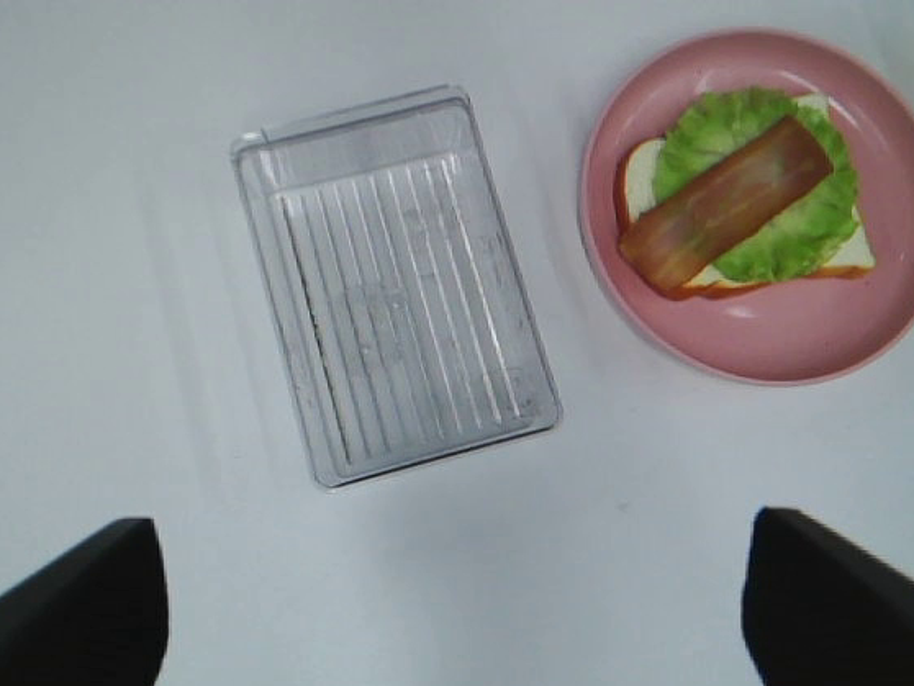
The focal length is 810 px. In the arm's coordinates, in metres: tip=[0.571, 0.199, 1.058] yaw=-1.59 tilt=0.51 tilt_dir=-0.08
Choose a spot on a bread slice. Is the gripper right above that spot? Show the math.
Bread slice: at (852, 261)
Where the gripper would land: (415, 503)
Offset right in the picture: about 0.243 m
Offset up in the picture: about 0.140 m
Picture right, in the arm's axes = (cos(yaw), sin(yaw)) = (cos(-1.59), sin(-1.59)) = (-0.019, -1.000)
Picture up, in the arm's axes = (-sin(yaw), cos(yaw)) = (1.000, -0.019)
Move = offset right * picture right + offset up * picture up = 0.243 * (-0.019, -1.000) + 0.140 * (1.000, -0.019) = (0.135, -0.246) m
New position = tip + move = (0.571, 0.199) + (0.135, -0.246) = (0.706, -0.047) m
Length of the move = sqrt(0.135^2 + (-0.246)^2) = 0.281 m
Lined up (within 0.02 m)? 0.281 >= 0.02, so no
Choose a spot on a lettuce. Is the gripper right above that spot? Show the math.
Lettuce: at (801, 238)
Where the gripper would land: (415, 503)
Offset right in the picture: about 0.213 m
Offset up in the picture: about 0.151 m
Picture right, in the arm's axes = (cos(yaw), sin(yaw)) = (cos(-1.59), sin(-1.59)) = (-0.019, -1.000)
Picture up, in the arm's axes = (-sin(yaw), cos(yaw)) = (1.000, -0.019)
Move = offset right * picture right + offset up * picture up = 0.213 * (-0.019, -1.000) + 0.151 * (1.000, -0.019) = (0.147, -0.216) m
New position = tip + move = (0.571, 0.199) + (0.147, -0.216) = (0.718, -0.017) m
Length of the move = sqrt(0.147^2 + (-0.216)^2) = 0.261 m
Lined up (within 0.02 m)? 0.261 >= 0.02, so no
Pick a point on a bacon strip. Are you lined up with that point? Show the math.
Bacon strip: at (724, 205)
Where the gripper would land: (415, 503)
Offset right in the picture: about 0.168 m
Offset up in the picture: about 0.167 m
Picture right, in the arm's axes = (cos(yaw), sin(yaw)) = (cos(-1.59), sin(-1.59)) = (-0.019, -1.000)
Picture up, in the arm's axes = (-sin(yaw), cos(yaw)) = (1.000, -0.019)
Move = offset right * picture right + offset up * picture up = 0.168 * (-0.019, -1.000) + 0.167 * (1.000, -0.019) = (0.164, -0.171) m
New position = tip + move = (0.571, 0.199) + (0.164, -0.171) = (0.735, 0.028) m
Length of the move = sqrt(0.164^2 + (-0.171)^2) = 0.237 m
Lined up (within 0.02 m)? 0.237 >= 0.02, so no
